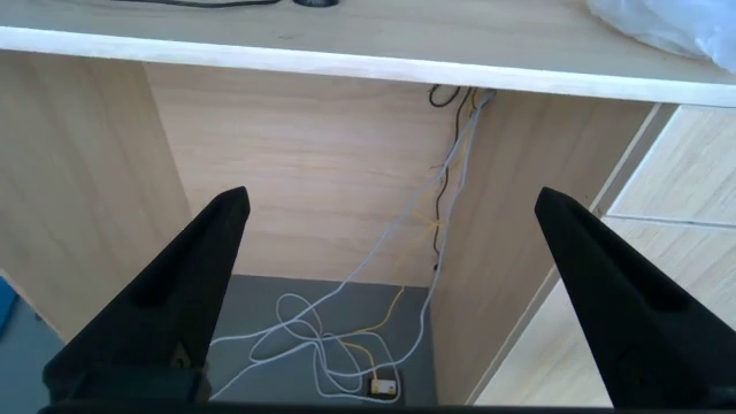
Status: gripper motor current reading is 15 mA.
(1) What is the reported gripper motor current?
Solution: The reported gripper motor current is 15 mA.
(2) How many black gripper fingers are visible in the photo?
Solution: There are two black gripper fingers visible.
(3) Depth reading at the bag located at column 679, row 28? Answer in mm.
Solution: ~335 millimetres
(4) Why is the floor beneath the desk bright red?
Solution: The floor beneath the desk is not bright red; it is grey.
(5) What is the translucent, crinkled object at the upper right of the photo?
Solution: A plastic bag
